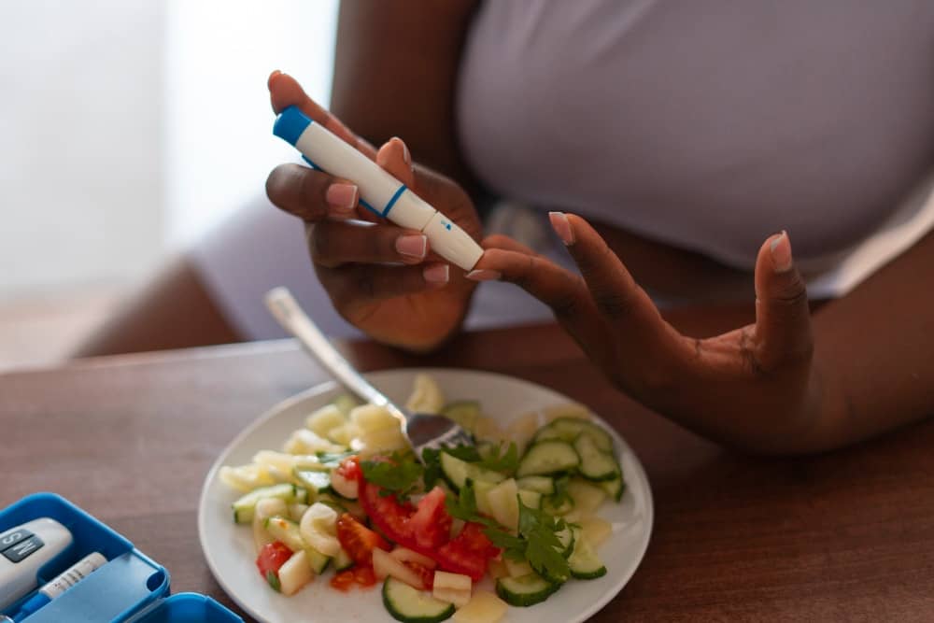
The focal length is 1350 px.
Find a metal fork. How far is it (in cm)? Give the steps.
Pixel: (357, 384)
Edges: (265, 298), (473, 444)
Size in pixels = √((473 - 265)² + (444 - 298)²) = 254 px
True size ≈ 12.5 cm
Depth = focal length · true size / size in pixels = 1350 · 12.5 / 254 = 66.4 cm
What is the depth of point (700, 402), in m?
0.602
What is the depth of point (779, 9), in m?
0.677
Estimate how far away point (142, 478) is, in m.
0.632
